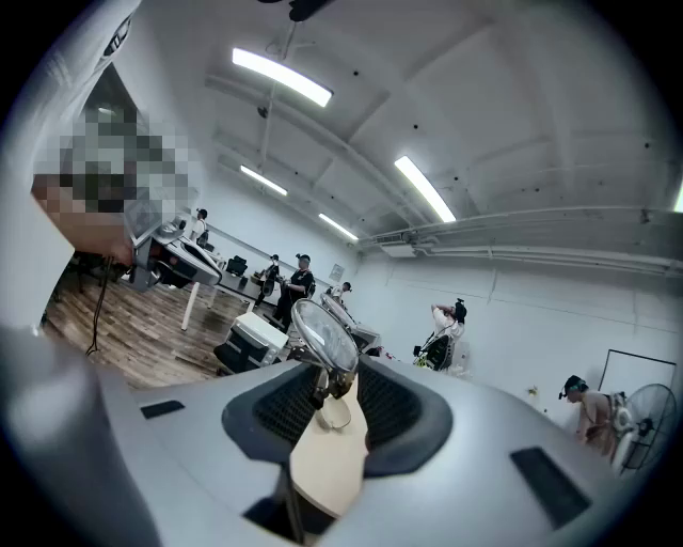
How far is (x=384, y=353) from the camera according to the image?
313.8cm

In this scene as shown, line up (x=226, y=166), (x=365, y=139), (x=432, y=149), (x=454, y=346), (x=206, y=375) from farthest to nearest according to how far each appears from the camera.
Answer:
(x=226, y=166) > (x=365, y=139) > (x=432, y=149) > (x=454, y=346) > (x=206, y=375)

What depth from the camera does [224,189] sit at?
3432 mm

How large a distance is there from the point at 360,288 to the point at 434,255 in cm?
249.3

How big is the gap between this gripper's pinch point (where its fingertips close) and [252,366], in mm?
1275

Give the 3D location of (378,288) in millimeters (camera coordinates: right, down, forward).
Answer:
(1002, 331, 4353)

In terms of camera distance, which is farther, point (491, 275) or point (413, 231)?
point (413, 231)

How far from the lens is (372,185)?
8.478 feet

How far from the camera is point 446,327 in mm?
1703

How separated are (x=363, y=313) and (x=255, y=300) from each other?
10.414 ft

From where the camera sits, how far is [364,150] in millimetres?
2229

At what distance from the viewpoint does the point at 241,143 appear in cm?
256.2

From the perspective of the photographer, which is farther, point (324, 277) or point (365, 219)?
point (324, 277)

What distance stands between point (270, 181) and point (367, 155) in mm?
1997

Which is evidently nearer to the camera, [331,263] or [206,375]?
[206,375]

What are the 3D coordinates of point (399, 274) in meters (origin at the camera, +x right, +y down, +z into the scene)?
(1.473, -0.075, 3.965)

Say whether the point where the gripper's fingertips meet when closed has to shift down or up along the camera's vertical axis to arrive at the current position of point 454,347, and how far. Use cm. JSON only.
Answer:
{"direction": "down", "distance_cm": 75.3}

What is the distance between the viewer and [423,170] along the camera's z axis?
2.145 m

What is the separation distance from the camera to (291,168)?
314.0 cm

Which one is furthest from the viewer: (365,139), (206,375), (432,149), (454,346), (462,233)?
(462,233)

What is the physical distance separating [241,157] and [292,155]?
117.9cm

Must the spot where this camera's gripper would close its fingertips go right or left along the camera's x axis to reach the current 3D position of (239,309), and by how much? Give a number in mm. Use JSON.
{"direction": "left", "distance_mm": 2113}

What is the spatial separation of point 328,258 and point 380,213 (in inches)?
85.72

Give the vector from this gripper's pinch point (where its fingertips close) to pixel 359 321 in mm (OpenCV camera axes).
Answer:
(487, 1179, 4281)

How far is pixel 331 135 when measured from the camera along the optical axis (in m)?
1.960

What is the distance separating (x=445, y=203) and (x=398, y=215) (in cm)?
162.5

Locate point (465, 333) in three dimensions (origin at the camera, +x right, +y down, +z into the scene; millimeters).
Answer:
(2026, 929, 2167)
